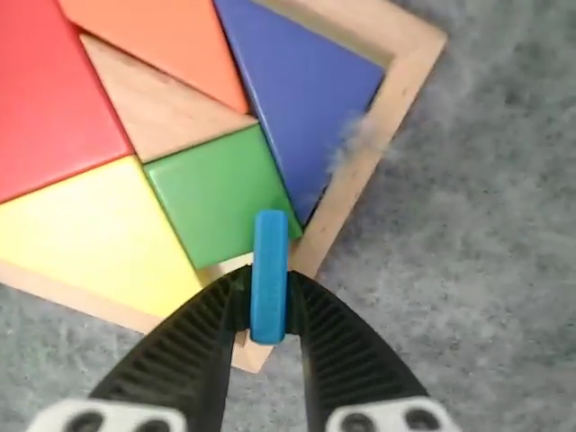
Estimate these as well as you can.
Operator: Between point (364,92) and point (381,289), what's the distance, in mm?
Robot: That's roughly 67 millimeters.
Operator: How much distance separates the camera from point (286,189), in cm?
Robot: Close to 11.9 centimeters.
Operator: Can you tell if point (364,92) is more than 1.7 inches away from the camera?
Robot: yes
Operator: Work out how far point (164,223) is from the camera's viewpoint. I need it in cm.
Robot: Depth: 12.4 centimeters.
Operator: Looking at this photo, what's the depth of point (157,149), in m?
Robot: Looks like 0.116 meters.
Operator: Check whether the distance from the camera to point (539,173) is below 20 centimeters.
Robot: yes
